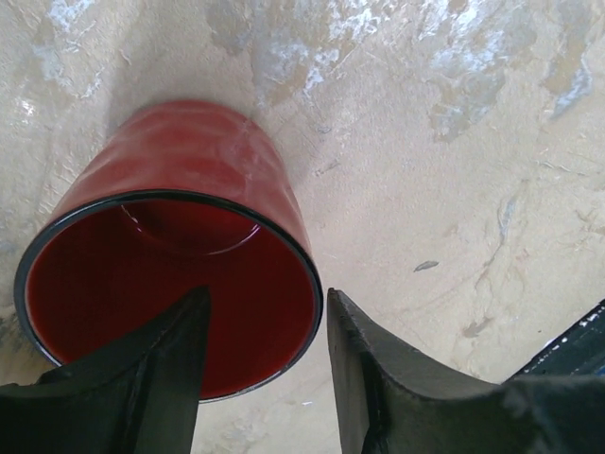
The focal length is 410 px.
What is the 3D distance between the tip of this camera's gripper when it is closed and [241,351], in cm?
2.5

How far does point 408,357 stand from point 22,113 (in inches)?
6.78

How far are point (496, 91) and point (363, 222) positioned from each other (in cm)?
8.6

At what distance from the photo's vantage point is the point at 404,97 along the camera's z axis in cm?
17.9

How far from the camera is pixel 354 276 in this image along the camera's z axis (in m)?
0.238

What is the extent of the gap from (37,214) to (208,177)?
128mm

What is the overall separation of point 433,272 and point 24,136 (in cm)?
22.0

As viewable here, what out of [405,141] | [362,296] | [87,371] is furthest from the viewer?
[362,296]

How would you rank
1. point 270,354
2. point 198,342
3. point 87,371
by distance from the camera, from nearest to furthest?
1. point 87,371
2. point 198,342
3. point 270,354

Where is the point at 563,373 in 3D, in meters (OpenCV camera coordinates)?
(0.207, 0.116, 0.324)

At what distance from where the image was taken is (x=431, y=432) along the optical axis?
49 millimetres

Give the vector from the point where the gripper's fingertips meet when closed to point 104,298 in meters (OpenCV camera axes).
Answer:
(-0.063, 0.002, 0.003)

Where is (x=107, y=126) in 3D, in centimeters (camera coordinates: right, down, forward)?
(-8.2, -4.2, 16.8)

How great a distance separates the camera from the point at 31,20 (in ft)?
0.468

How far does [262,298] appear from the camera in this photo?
168 mm

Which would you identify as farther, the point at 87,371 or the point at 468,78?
the point at 468,78

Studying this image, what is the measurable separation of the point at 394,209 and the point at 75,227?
148 mm

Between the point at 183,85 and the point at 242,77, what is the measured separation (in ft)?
0.079

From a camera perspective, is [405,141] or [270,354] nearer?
[270,354]

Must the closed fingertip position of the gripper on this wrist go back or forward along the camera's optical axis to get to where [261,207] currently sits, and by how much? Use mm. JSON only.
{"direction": "back", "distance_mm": 41}

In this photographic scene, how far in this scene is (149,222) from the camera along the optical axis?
190 mm

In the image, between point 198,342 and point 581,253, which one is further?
point 581,253

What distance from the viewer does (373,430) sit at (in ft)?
0.232

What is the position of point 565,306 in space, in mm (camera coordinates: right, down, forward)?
(179, 55, 280)

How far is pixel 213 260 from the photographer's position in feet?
0.651

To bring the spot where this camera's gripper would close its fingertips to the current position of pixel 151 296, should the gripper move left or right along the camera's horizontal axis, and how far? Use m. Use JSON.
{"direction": "left", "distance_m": 0.052}

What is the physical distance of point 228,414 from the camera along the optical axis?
0.995 feet
